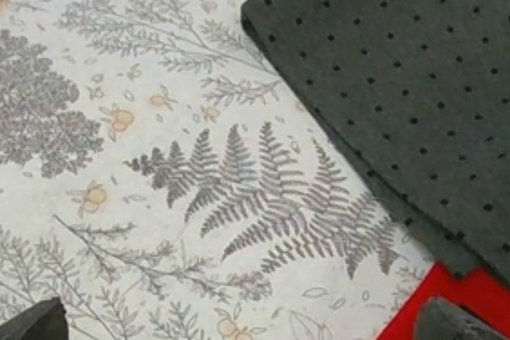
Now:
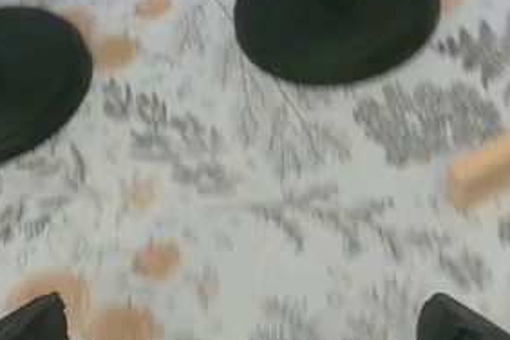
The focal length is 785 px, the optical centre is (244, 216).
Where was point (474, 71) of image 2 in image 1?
out of view
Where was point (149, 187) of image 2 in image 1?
out of view
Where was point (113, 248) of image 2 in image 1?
out of view
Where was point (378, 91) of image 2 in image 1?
out of view
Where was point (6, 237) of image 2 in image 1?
out of view
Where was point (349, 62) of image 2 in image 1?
out of view
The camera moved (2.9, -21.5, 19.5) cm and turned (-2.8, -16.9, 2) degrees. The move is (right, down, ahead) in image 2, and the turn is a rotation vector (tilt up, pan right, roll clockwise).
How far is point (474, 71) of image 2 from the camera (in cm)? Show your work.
Same point in image 1: out of view, so can't triangulate
Depth ≈ 38.7 cm
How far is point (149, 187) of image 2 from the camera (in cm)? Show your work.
Same point in image 1: out of view, so can't triangulate
Depth ≈ 38.2 cm
